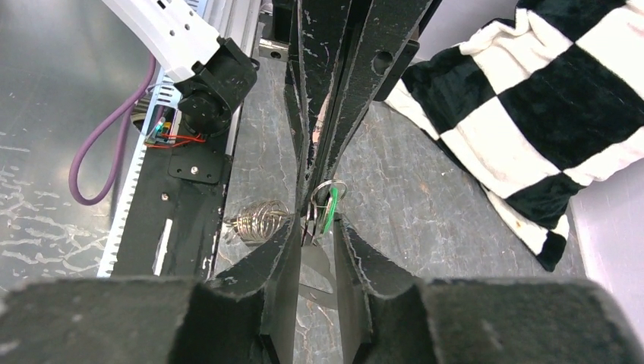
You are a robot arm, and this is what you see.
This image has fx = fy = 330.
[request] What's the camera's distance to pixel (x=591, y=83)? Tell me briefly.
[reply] Pixel (x=591, y=83) lies at roughly 452 mm from the camera.
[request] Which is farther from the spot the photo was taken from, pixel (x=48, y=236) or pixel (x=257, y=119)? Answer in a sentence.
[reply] Between pixel (x=257, y=119) and pixel (x=48, y=236), the one that lies farther from the camera is pixel (x=257, y=119).
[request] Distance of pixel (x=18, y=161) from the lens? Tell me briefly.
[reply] The scene depth at pixel (x=18, y=161) is 400 mm.
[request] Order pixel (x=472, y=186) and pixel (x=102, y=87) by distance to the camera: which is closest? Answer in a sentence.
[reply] Looking at pixel (x=472, y=186) and pixel (x=102, y=87), what sits nearer the lens is pixel (x=102, y=87).
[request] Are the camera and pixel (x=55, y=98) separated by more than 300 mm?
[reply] Yes.
